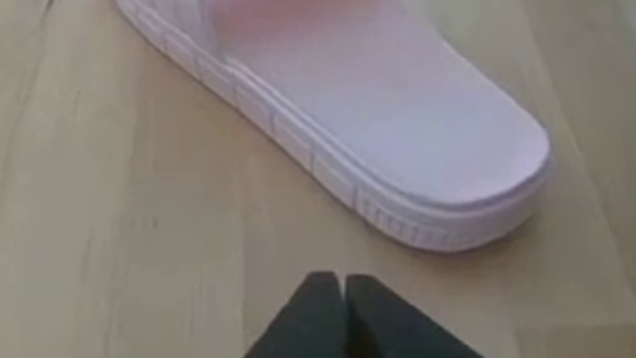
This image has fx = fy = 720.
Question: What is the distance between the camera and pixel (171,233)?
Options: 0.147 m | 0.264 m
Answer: 0.264 m

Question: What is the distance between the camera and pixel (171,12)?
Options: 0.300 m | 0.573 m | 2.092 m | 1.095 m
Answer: 0.300 m

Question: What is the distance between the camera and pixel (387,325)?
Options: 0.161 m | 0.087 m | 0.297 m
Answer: 0.087 m

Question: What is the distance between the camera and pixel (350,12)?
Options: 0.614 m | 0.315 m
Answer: 0.315 m

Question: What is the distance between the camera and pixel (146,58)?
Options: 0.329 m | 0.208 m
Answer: 0.329 m

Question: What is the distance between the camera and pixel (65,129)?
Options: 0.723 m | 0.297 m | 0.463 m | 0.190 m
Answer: 0.297 m

